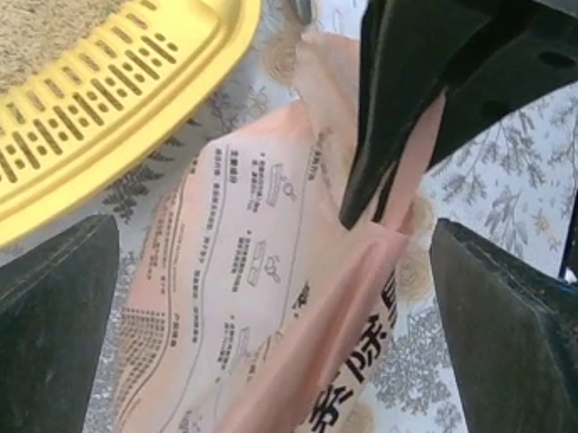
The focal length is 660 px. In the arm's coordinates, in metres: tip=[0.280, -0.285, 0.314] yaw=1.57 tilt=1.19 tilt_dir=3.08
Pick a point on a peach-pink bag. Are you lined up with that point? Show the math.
Peach-pink bag: at (257, 318)
Going straight down, the gripper lands at: (215, 305)
Error right in the picture ≈ 0.020 m
Error up in the picture ≈ -0.006 m
Picture right, in the arm's axes = (cos(yaw), sin(yaw)) = (cos(1.57), sin(1.57)) = (0.001, 1.000)
Picture up, in the arm's axes = (-sin(yaw), cos(yaw)) = (-1.000, 0.001)
Move = error right × picture right + error up × picture up = 0.020 × (0.001, 1.000) + (-0.006) × (-1.000, 0.001) = (0.006, 0.020) m
New position = tip + move = (0.280, -0.285) + (0.006, 0.020) = (0.286, -0.265) m
Length of the move = √(0.006² + 0.020²) = 0.021 m
Lined up (within 0.02 m)? 0.021 ≥ 0.02, so no
